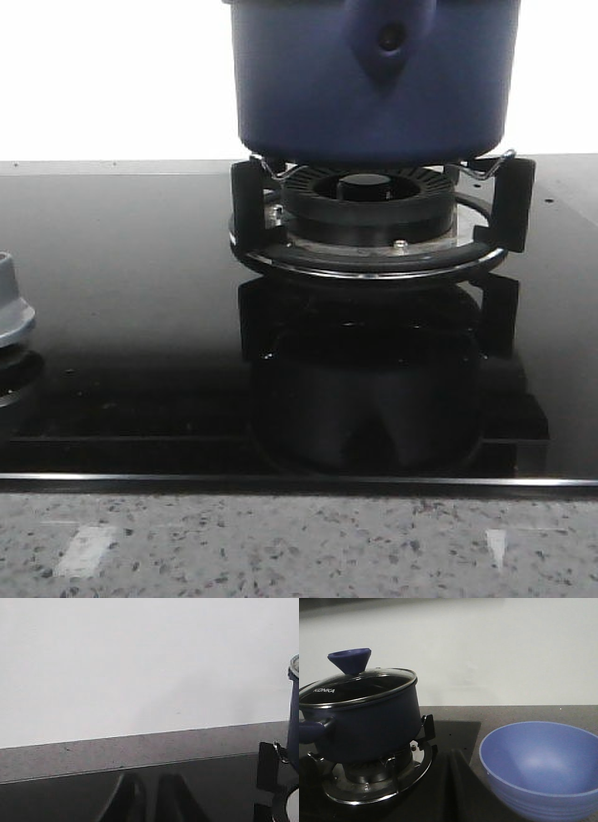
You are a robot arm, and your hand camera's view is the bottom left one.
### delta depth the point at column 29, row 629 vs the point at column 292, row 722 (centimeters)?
14.2 cm

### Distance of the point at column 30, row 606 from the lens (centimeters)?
52.8 cm

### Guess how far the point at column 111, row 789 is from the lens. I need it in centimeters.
49.2 cm

